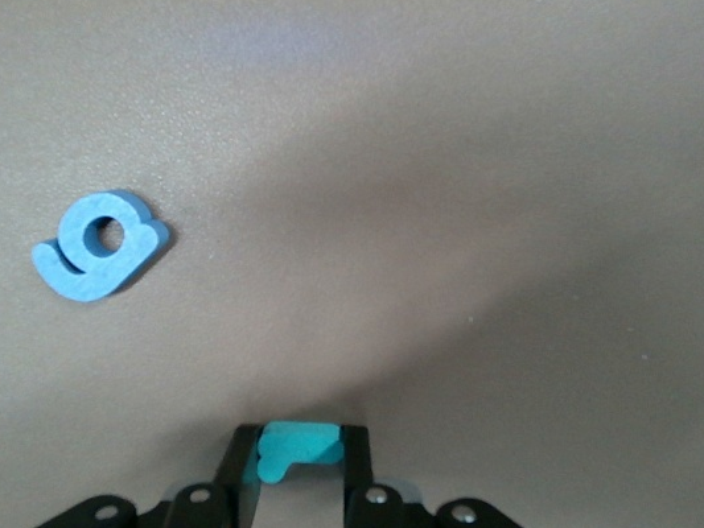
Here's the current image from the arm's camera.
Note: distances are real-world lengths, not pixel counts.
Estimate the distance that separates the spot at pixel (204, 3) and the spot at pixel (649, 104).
roughly 4.9 inches

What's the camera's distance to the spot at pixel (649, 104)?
roughly 5.6 inches

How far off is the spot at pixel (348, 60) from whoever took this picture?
roughly 5.5 inches

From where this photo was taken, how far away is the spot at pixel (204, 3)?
roughly 5.3 inches

